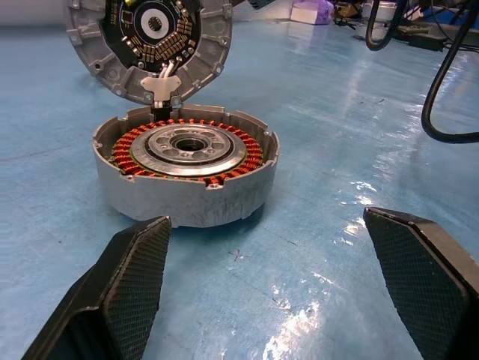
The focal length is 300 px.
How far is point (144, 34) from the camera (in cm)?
16.1
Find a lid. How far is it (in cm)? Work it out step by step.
Pixel: (153, 52)
Edge pixels: (78, 54), (227, 54)
Span in the image = 227 - 78 = 149 px
Physical span ~ 8.1 cm
Depth = focal length * physical span / span in the image = 300 * 8.1 / 149 = 16.3 cm
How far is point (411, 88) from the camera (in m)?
0.404
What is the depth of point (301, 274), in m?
0.124
